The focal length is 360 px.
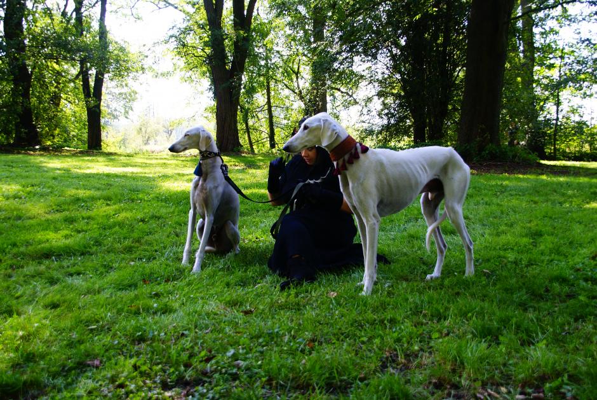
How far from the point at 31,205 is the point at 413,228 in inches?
269

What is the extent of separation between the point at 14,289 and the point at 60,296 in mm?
623

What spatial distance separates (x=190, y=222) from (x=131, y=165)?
1120 centimetres

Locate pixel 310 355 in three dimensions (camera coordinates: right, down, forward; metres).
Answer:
(0.08, 1.03, 2.40)

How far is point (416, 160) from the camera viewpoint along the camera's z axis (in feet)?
11.8

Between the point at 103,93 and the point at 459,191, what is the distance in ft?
104

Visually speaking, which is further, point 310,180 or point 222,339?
point 310,180

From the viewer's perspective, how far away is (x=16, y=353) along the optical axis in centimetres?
239

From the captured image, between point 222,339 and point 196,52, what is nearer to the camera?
point 222,339

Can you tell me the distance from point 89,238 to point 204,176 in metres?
2.18

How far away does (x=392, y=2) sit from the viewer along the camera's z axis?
43.8 feet

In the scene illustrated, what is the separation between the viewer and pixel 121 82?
83.0 ft

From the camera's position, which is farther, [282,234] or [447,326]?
[282,234]

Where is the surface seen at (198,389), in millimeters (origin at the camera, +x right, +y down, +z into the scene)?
(-582, 1101, 2105)

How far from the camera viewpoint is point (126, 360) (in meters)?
2.34

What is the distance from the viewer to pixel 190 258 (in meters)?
4.61

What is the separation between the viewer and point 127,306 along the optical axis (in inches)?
127

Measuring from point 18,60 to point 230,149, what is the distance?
10.6m

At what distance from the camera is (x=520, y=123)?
15.7m

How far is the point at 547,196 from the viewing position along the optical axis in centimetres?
742

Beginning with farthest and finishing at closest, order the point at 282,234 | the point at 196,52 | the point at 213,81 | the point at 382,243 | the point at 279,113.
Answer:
the point at 279,113, the point at 196,52, the point at 213,81, the point at 382,243, the point at 282,234

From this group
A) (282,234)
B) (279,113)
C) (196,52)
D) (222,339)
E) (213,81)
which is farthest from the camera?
(279,113)

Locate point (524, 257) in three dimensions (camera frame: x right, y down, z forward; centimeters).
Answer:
(269, 68, 430)
